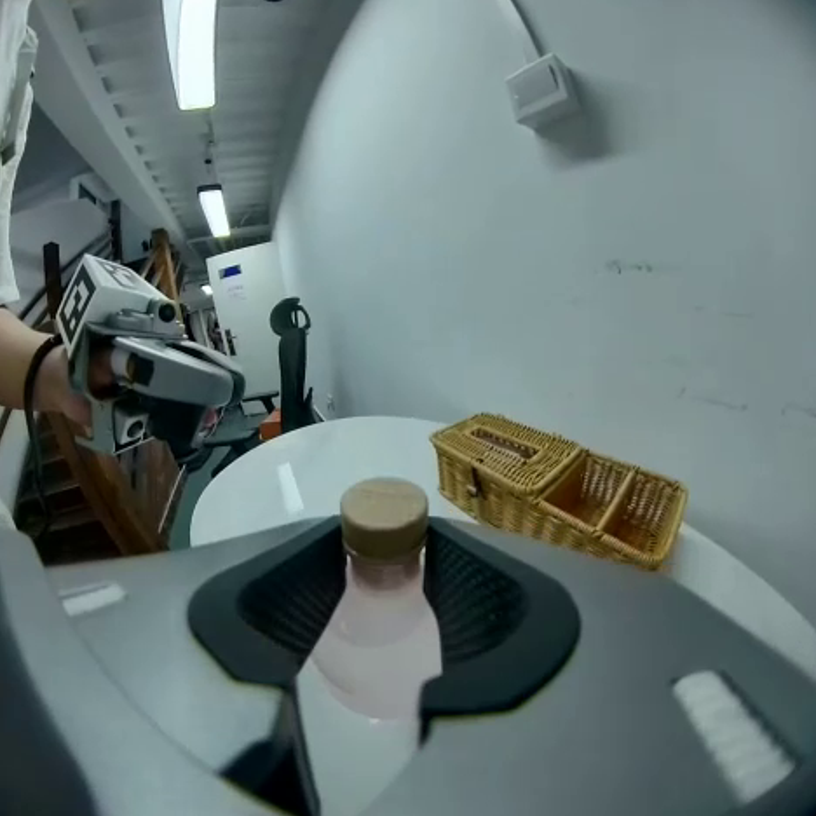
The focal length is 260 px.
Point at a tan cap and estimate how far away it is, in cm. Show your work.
Location: (386, 513)
Endpoints: (342, 519), (428, 519)
Size in the image = 428 - 342 = 86 px
True size ≈ 3.2 cm
Distance = focal length × true size / size in the image = 260 × 3.2 / 86 = 9.7 cm
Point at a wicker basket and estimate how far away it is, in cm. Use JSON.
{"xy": [497, 464], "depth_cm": 30.1}
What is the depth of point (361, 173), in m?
0.749
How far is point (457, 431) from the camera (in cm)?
39.6
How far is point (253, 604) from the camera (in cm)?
5.2
